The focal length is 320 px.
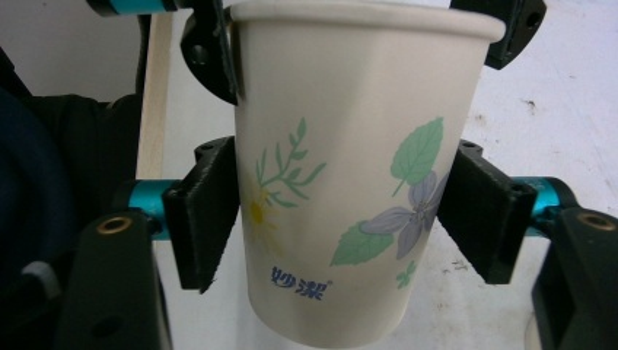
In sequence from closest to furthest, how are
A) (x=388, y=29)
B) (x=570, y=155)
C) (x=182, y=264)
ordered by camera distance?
(x=388, y=29)
(x=182, y=264)
(x=570, y=155)

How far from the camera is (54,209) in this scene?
225 millimetres

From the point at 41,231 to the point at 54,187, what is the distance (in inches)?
1.31

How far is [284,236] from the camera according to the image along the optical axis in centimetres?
8.3

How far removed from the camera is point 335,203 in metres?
0.074

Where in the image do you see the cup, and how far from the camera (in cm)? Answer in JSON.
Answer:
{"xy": [357, 168], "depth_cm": 7.0}

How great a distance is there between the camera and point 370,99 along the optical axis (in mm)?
63

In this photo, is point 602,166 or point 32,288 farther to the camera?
point 602,166

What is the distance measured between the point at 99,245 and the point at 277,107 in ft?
0.149

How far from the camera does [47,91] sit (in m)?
0.840

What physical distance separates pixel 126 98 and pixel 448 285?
33.0cm

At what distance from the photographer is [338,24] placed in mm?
57

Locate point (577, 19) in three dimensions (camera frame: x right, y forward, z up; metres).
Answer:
(0.247, 0.288, 0.143)

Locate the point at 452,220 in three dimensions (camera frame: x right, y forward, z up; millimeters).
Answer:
(42, 93, -13)

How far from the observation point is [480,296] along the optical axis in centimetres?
17.4

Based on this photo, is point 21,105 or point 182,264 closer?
point 182,264

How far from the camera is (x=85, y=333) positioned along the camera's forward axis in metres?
0.045
